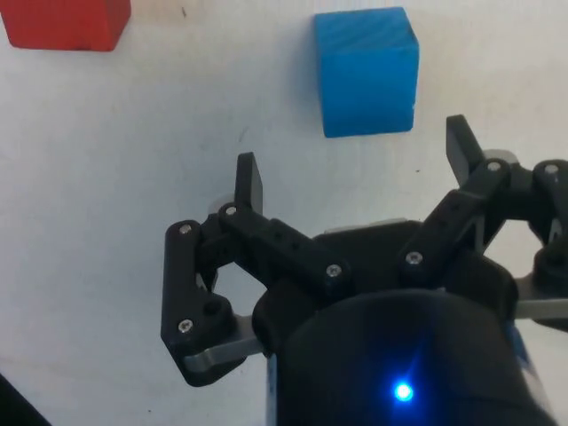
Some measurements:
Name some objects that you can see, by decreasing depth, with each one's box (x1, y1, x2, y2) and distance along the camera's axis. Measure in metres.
1. blue wooden block: [315, 7, 419, 138]; 0.265 m
2. red wooden block: [0, 0, 131, 51]; 0.253 m

